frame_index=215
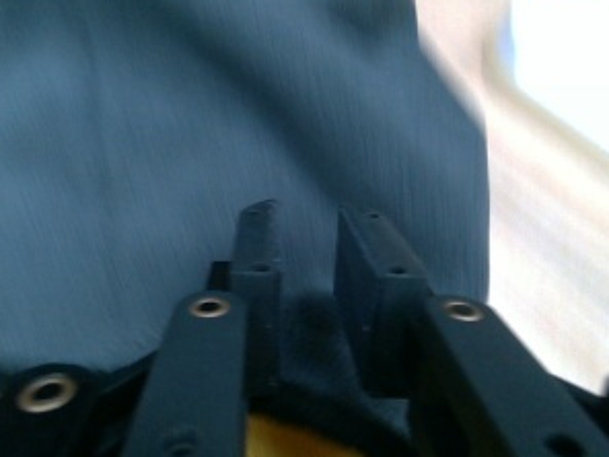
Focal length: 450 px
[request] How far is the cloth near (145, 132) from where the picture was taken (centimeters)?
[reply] 15.6
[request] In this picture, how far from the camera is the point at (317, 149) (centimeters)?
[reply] 14.9
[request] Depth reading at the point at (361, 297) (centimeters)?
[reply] 8.4
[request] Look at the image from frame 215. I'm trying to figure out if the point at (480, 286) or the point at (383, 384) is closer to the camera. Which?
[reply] point at (383, 384)
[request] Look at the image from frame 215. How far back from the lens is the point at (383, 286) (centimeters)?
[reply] 7.5
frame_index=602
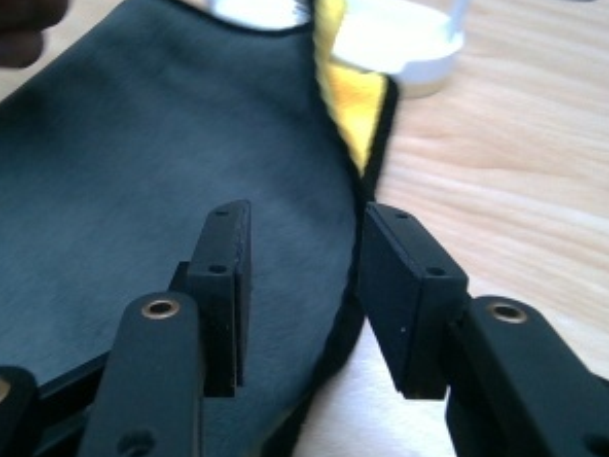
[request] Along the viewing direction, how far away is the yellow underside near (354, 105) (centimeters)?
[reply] 23.8
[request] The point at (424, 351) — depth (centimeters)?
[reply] 8.1
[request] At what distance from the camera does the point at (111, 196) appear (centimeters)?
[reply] 19.0
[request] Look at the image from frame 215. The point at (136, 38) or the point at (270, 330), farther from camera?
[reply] point at (136, 38)
